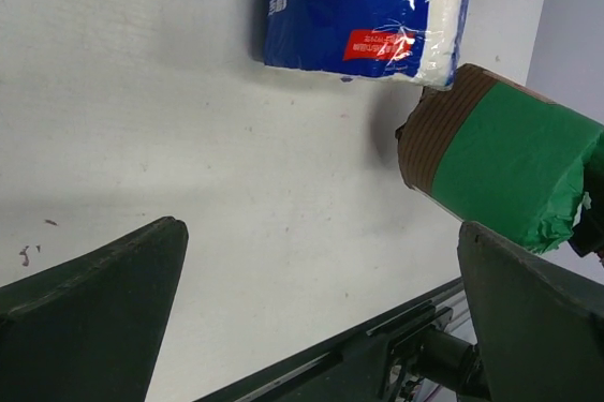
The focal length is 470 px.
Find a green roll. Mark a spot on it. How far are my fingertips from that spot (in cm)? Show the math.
Where the fingertips would meet: at (319, 229), depth ≈ 14.9 cm
Green roll: at (497, 148), depth ≈ 32.9 cm
Forward = object depth − fingertip depth = 32.9 − 14.9 = 18.0 cm
Right of the fingertips ≈ 12.0 cm
Down from the fingertips ≈ -3.7 cm
Total distance = √(forward² + right² + down²) = √(18.0² + 12.0² + (-3.7)²) = 21.9 cm
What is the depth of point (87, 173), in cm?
20.3
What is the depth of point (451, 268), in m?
0.657
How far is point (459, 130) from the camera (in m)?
0.345
